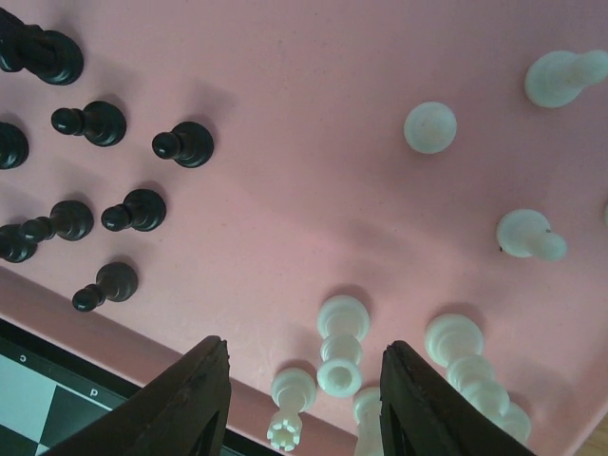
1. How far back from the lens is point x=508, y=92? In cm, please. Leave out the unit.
11.4
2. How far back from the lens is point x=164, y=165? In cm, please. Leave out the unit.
13.3
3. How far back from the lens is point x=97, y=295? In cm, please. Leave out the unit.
12.8
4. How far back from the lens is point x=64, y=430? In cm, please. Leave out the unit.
15.0
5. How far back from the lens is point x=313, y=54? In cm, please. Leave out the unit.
11.9
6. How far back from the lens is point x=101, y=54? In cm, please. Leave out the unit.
12.7
